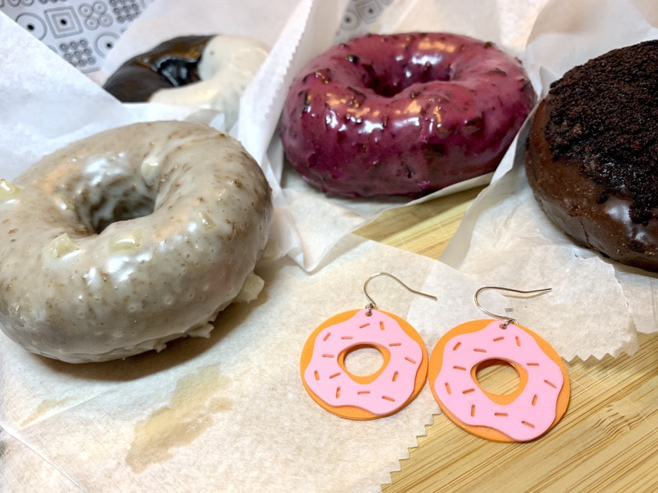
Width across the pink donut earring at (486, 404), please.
1.5 inches
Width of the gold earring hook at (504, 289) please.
0.5 inches
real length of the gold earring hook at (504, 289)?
0.8 inches
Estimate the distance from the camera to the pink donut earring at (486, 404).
9.3 inches
